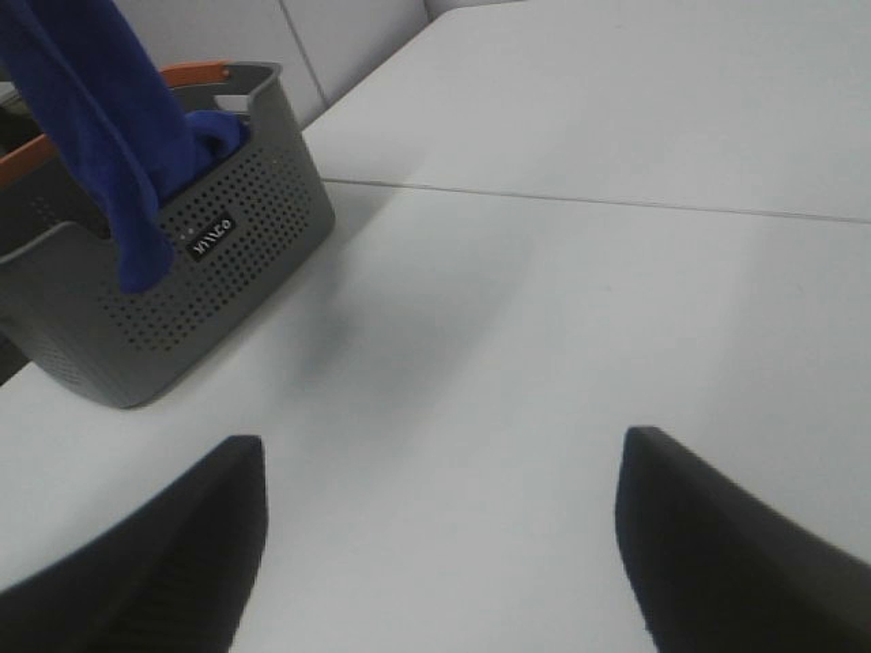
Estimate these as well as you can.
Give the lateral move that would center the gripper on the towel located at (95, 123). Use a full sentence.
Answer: Taken left-right from the claw, the towel located at (95, 123) is located 196 mm to the left.
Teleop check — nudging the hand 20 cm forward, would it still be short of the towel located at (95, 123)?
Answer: Yep.
